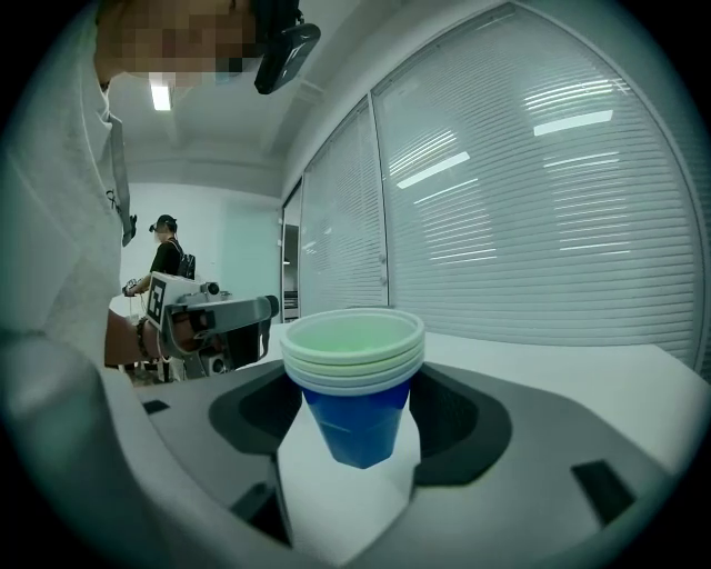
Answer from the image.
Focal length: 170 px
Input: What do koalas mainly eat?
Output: Koalas mainly eat eucalyptus leaves.
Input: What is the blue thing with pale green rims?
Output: It is a stack of cups.
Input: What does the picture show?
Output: A fisheye view shows a stack of cups between gripper jaws over a white table, with blinds behind glass and people to the left.
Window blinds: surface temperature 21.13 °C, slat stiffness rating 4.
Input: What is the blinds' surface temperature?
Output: 21.13 °C
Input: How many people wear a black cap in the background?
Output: Just one
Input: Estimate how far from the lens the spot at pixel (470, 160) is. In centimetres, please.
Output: 43
